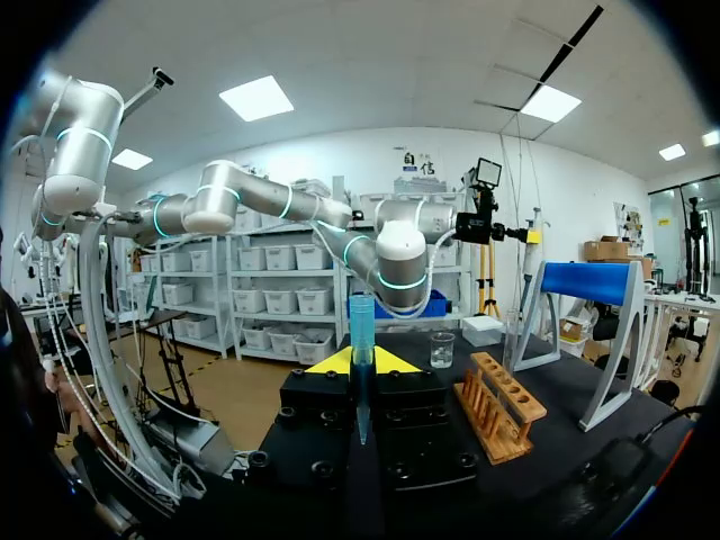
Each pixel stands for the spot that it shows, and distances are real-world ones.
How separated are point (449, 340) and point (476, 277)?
1614 mm

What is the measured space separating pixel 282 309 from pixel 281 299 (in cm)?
9.8

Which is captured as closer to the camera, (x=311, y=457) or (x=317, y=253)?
(x=311, y=457)

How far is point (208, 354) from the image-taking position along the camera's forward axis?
2.14m

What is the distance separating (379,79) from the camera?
1.68 metres

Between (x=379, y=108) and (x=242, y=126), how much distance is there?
161.7 cm

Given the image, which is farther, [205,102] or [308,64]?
[205,102]

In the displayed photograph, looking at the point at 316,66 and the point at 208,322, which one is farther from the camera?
the point at 208,322

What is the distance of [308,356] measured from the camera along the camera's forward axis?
1.95 metres

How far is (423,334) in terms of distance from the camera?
2.753ft

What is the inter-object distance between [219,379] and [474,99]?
3.67 meters

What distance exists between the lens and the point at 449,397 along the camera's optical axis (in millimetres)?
410

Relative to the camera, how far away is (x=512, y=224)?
241.3cm

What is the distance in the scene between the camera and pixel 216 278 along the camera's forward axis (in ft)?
7.05

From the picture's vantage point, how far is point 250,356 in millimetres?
2259

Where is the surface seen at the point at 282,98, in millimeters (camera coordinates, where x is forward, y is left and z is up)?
(1788, 790, 1583)

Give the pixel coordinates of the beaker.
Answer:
(442, 349)

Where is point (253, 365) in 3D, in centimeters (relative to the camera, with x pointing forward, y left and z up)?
(205.2, 112.4, -103.5)
